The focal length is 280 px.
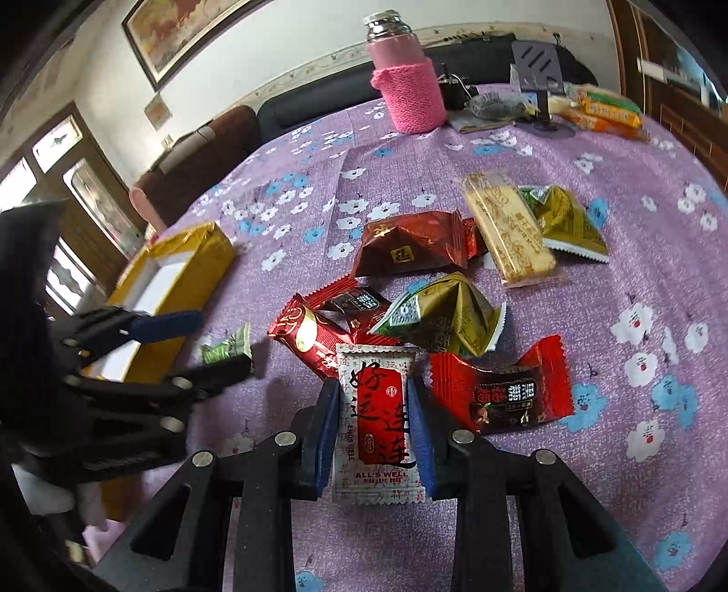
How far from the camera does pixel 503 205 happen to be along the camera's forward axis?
148mm

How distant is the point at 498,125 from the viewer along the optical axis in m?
0.266

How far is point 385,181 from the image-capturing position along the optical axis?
24.9cm

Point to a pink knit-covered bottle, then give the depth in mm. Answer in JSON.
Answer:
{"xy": [410, 87], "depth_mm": 261}

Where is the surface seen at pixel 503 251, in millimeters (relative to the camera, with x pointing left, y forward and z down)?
(-72, 139, -34)

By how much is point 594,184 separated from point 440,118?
0.774ft

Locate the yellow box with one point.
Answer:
(178, 273)

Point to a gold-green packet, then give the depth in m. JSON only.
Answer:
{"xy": [442, 314], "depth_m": 0.109}

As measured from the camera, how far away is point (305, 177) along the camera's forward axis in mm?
305

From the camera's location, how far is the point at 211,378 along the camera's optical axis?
0.389 ft

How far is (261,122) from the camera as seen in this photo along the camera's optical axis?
4.194 feet

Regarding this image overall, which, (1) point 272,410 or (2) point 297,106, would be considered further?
(2) point 297,106

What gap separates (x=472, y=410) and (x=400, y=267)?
0.309 feet

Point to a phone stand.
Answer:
(537, 64)

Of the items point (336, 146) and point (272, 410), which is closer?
point (272, 410)

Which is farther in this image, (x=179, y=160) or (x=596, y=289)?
(x=179, y=160)

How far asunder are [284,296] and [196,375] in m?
0.098

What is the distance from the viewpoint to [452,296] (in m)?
0.107

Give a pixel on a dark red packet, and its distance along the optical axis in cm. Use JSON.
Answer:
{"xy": [410, 246], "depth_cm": 15.4}

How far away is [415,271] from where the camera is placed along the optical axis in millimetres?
172

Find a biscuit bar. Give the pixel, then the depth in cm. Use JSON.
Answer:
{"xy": [508, 232], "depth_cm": 14.2}

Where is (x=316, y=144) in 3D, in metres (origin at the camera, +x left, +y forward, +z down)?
(0.099, 0.433, -0.305)

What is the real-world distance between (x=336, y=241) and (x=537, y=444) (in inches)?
7.52
